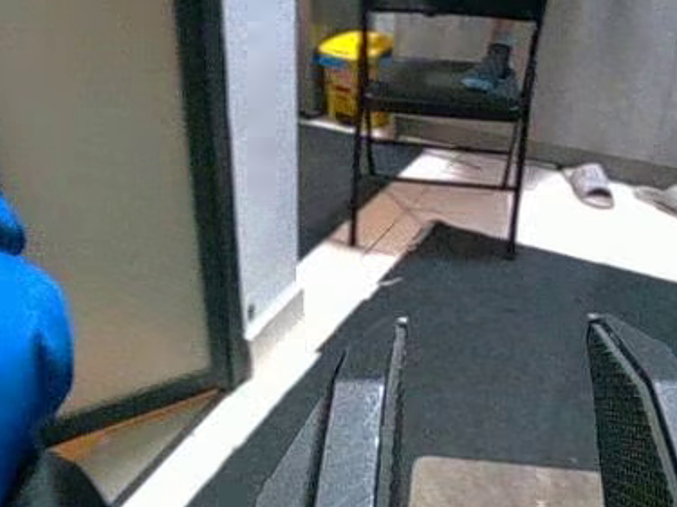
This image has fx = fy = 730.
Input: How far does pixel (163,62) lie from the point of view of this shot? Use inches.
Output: roughly 39.2 inches
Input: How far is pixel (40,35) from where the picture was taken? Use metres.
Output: roughly 0.894 metres
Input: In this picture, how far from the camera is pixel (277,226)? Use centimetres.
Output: roughly 126.9 centimetres
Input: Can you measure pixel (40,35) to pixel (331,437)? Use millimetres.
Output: roughly 926 millimetres
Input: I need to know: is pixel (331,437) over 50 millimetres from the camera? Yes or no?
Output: yes
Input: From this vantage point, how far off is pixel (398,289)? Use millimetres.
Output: roughly 1525 millimetres
